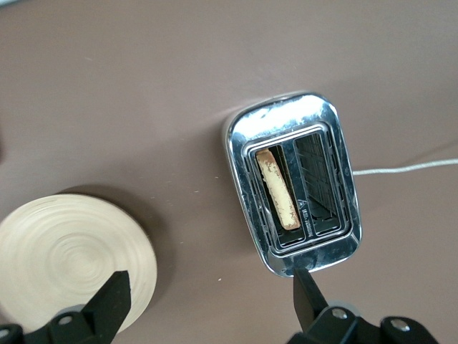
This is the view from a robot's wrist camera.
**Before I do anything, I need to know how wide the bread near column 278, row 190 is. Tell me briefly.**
Around 25 mm, I'd say.

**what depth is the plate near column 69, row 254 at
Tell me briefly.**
Depth: 533 mm.

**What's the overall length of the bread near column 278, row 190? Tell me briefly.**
About 118 mm.

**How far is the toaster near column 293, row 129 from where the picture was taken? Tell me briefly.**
Depth: 350 mm.

